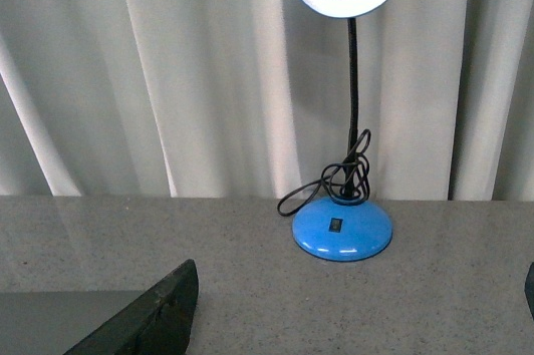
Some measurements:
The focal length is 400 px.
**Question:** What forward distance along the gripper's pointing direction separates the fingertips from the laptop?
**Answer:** 8.0 inches

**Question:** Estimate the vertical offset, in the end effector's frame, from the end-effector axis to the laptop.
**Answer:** Down: 10.3 inches

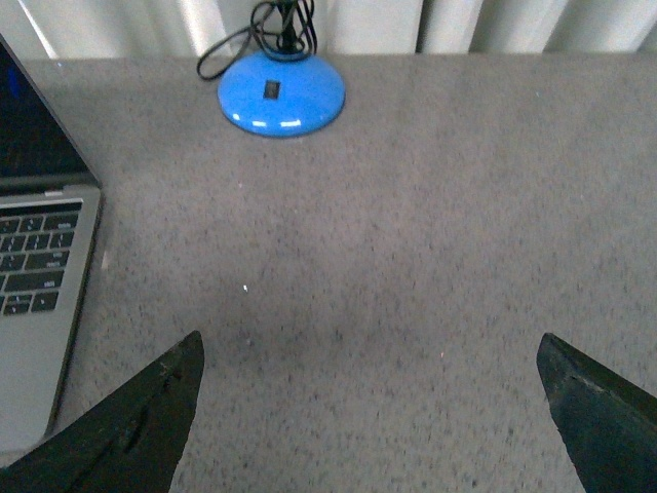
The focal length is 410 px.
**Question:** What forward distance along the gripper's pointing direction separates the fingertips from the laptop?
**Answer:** 10.1 inches

